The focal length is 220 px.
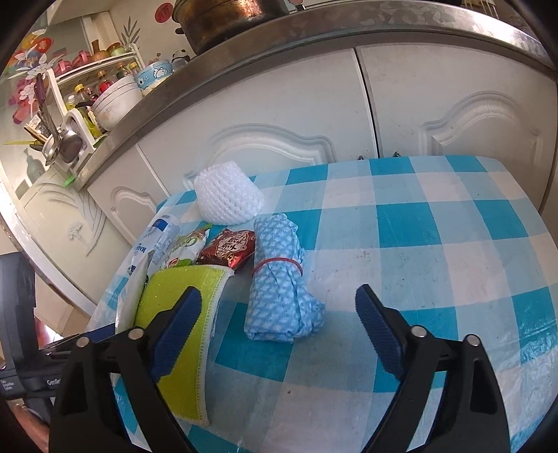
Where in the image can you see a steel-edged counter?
[314,24]

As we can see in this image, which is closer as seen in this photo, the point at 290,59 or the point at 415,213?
the point at 415,213

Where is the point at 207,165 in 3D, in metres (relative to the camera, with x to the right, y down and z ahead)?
(-0.126, -0.114, 0.346)

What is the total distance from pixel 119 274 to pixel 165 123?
0.263m

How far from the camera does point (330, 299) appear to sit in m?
0.147

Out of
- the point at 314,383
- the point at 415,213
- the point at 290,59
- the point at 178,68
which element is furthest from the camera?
the point at 178,68

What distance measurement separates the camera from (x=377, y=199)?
8.06 inches

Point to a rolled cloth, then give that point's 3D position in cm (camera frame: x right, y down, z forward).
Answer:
(279, 278), at (-0.1, 2.9, 13.0)

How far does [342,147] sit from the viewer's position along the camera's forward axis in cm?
27.3

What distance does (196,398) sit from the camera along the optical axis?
0.101 metres

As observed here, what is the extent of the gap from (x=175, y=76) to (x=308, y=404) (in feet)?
1.212

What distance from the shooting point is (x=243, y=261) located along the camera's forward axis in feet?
0.663

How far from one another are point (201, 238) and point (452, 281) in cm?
24.2

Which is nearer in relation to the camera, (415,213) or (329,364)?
(329,364)

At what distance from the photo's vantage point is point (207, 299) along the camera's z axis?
5.57 inches

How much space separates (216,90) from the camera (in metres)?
0.243

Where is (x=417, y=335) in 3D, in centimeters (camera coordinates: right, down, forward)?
(5.4, 4.1, 6.5)

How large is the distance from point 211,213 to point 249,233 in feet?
0.207

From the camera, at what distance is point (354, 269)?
158 mm
